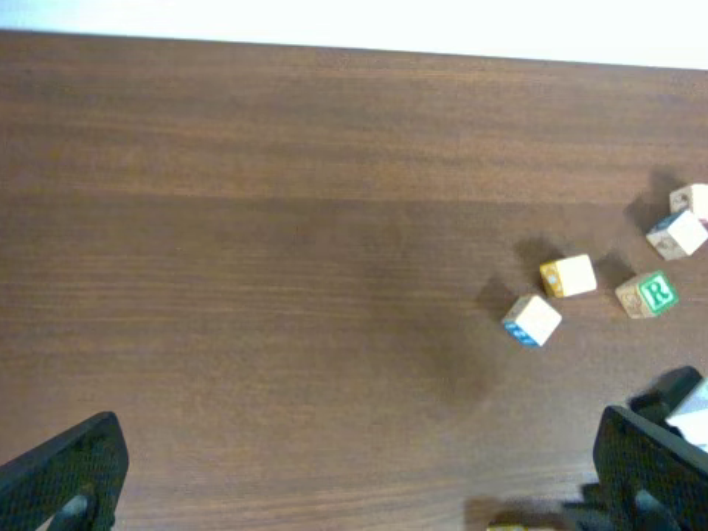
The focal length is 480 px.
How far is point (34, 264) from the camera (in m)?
0.387
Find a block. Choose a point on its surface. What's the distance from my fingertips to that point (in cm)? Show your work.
Where the fingertips would meet: at (358, 436), depth ≈ 9.5 cm
Block: at (531, 319), depth ≈ 39.6 cm
Ahead = object depth − fingertip depth = 39.6 − 9.5 = 30.1 cm
Right of the fingertips ≈ 14.0 cm
Down from the fingertips ≈ 1.0 cm
Total distance = √(ahead² + right² + down²) = √(30.1² + 14.0² + 1.0²) = 33.2 cm
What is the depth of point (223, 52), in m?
0.438
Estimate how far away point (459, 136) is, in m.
0.451
